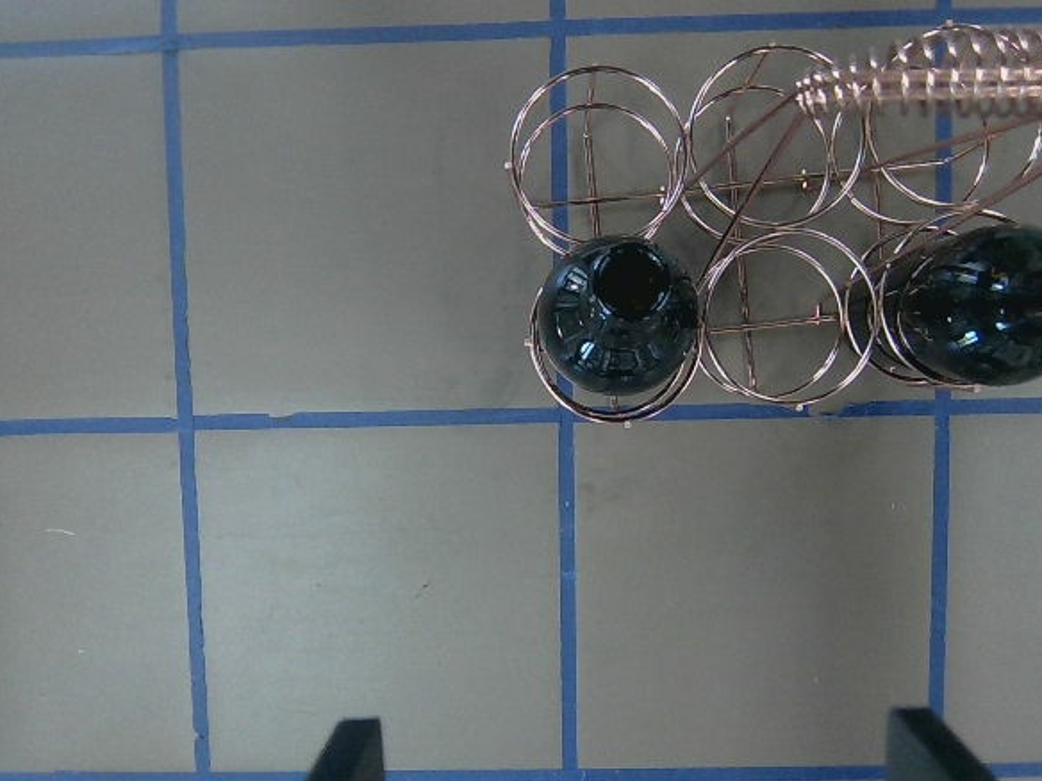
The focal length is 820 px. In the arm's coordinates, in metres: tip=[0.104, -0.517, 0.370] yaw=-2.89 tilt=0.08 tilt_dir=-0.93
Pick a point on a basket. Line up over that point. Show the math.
Basket: at (778, 177)
Spot straight below the gripper: (606, 506)
Error right in the picture ≈ 0.109 m
Error up in the picture ≈ 0.205 m
Picture right, in the arm's axes = (cos(yaw), sin(yaw)) = (cos(-2.89), sin(-2.89)) = (-0.969, -0.249)
Picture up, in the arm's axes = (-sin(yaw), cos(yaw)) = (0.249, -0.969)
Move = error right × picture right + error up × picture up = 0.109 × (-0.969, -0.249) + 0.205 × (0.249, -0.969) = (-0.055, -0.226) m
Goal = tip + move = (0.104, -0.517) + (-0.055, -0.226) = (0.049, -0.743) m
Distance to move = √((-0.055)² + (-0.226)²) = 0.233 m
Lined up to begin with (within 0.02 m)? 0.233 ≥ 0.02, so no
